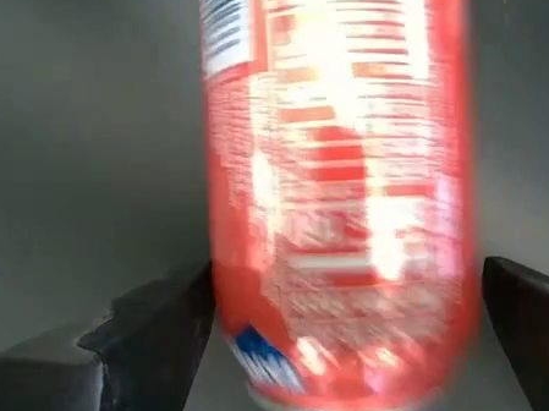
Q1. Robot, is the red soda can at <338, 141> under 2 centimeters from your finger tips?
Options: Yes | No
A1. No

